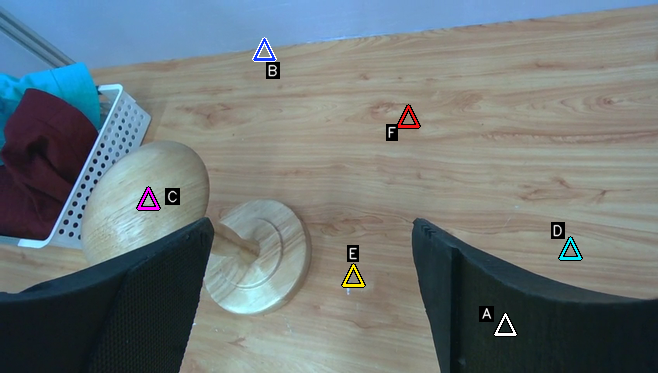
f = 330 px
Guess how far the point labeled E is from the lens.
About 0.411 metres.
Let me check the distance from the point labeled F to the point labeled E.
Approximately 0.236 metres.
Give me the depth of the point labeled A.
0.073 metres or so.
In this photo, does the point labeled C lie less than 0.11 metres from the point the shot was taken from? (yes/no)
No
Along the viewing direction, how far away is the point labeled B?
I'd estimate 0.636 metres.
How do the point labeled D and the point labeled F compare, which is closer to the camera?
It looks like the point labeled D is nearer.
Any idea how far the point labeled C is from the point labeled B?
~0.470 metres
